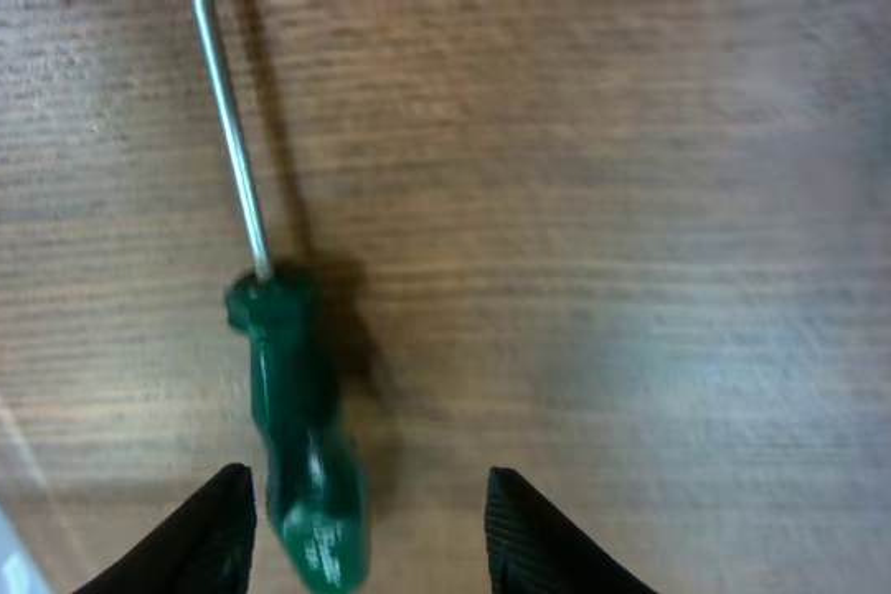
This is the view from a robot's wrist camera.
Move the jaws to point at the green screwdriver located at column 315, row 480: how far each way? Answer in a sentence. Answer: For a straight-on approach to the green screwdriver located at column 315, row 480, shift the end effector 10 millimeters left and 1 millimeter up.
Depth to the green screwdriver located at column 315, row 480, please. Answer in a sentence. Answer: The distance from the camera to the green screwdriver located at column 315, row 480 is 96 millimeters.
